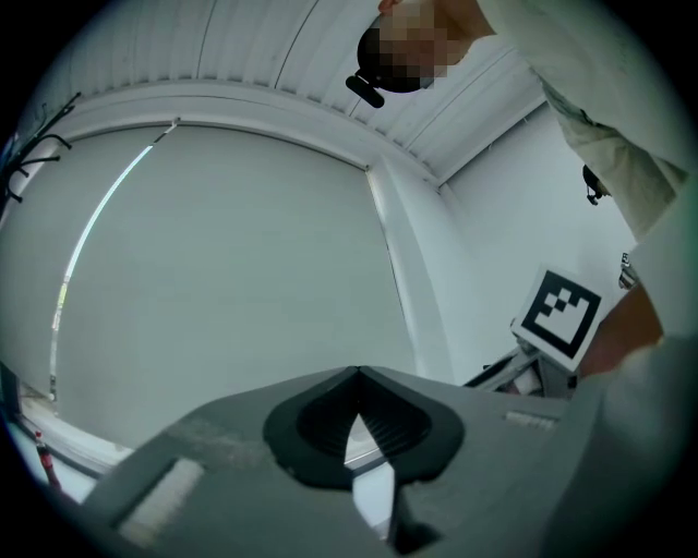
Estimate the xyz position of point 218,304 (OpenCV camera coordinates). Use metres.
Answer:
(-0.472, 0.078, 0.490)

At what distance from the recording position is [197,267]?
0.489 m

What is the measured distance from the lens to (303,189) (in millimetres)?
909

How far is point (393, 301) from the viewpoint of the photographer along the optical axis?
0.909m

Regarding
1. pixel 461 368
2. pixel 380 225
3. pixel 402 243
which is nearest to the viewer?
pixel 461 368

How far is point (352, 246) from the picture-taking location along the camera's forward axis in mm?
918

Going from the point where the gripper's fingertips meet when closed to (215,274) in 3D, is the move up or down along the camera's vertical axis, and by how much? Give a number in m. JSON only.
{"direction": "up", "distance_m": 0.086}

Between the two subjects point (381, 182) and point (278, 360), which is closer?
point (278, 360)

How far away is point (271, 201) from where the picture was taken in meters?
0.760

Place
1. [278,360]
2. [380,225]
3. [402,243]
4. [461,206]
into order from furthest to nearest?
[461,206], [380,225], [402,243], [278,360]

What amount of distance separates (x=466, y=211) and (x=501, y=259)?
0.637 m

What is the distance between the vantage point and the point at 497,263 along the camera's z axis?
46.72 inches

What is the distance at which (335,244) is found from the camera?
85.9 centimetres

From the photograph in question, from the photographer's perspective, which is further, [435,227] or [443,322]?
[435,227]

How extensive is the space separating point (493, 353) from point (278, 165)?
2149 mm

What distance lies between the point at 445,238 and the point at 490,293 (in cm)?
67.8

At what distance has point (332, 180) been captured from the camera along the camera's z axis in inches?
42.42

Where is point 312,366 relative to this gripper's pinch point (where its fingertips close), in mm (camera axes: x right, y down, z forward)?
(-154, 265, 463)

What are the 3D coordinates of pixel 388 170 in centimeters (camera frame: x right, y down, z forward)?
(30.1, -90.1, 114.9)

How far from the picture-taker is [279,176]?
855mm

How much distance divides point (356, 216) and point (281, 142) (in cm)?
88.2

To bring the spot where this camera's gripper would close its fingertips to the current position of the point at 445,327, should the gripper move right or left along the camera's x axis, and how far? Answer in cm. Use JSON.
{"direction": "right", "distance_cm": 45.7}

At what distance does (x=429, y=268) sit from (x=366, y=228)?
1.551ft

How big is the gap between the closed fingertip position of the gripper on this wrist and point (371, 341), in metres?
0.674

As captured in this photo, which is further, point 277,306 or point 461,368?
point 461,368

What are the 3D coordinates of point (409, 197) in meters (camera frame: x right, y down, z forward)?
(0.438, -0.640, 1.115)

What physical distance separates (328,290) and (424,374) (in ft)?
2.153
